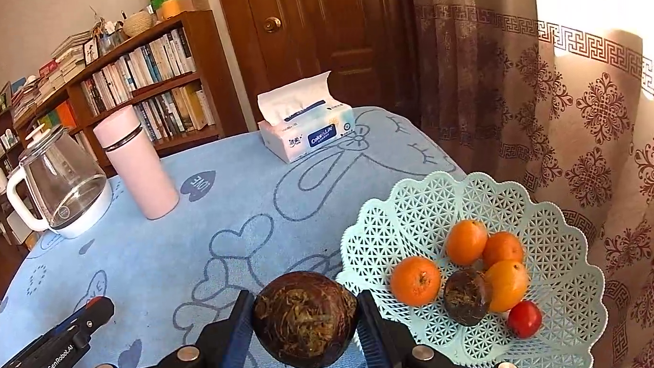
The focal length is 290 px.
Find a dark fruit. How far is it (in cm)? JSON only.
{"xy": [305, 326], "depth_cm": 10.0}
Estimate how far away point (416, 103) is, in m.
1.14
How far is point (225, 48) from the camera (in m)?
1.10
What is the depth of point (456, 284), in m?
0.18
